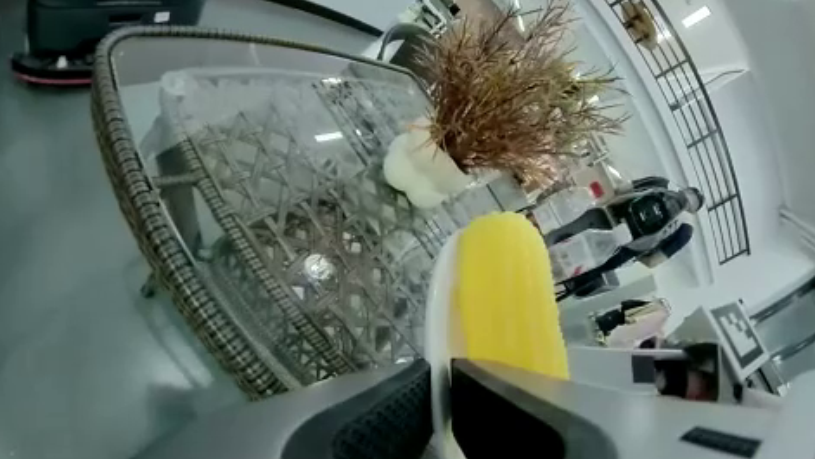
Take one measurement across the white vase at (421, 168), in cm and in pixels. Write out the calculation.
True size ≈ 9.7 cm
Opposite edges: (396, 136), (445, 199)
Size in pixels = sqrt((445 - 396)^2 + (199 - 136)^2) = 80 px
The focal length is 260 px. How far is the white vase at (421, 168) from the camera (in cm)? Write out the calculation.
Depth = focal length * true size / size in pixels = 260 * 9.7 / 80 = 31.5 cm
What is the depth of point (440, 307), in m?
0.111
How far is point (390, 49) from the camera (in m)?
1.031
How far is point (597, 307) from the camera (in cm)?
533.0
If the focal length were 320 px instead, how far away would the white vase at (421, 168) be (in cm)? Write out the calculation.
Depth = focal length * true size / size in pixels = 320 * 9.7 / 80 = 38.8 cm
